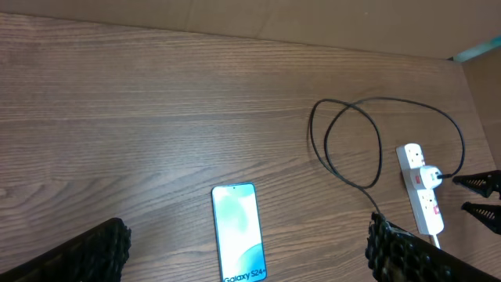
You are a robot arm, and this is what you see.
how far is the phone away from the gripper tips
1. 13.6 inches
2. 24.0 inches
1
